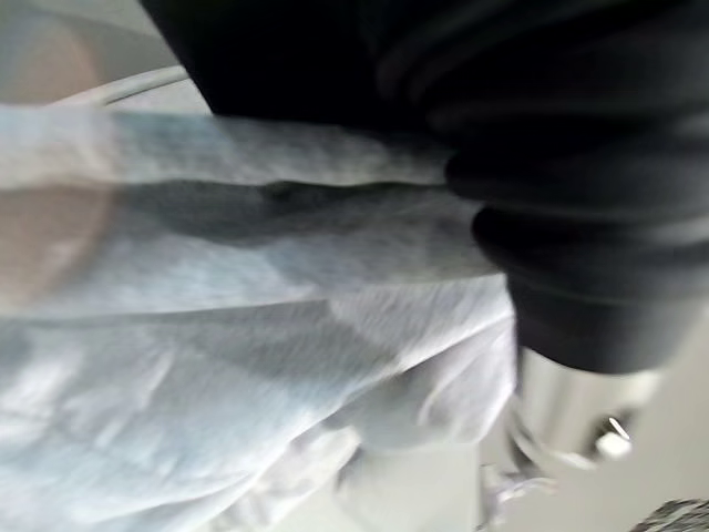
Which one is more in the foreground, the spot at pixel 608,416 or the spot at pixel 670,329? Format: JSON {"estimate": "spot at pixel 670,329"}
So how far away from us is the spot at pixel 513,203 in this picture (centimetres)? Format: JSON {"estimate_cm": 7.2}
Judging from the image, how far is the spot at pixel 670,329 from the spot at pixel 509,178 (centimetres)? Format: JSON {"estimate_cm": 5.4}
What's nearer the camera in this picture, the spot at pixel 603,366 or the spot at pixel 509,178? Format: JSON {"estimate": "spot at pixel 509,178"}
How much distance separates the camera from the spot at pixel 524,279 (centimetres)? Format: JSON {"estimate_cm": 8.7}
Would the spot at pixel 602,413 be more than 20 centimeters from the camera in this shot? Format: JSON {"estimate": false}
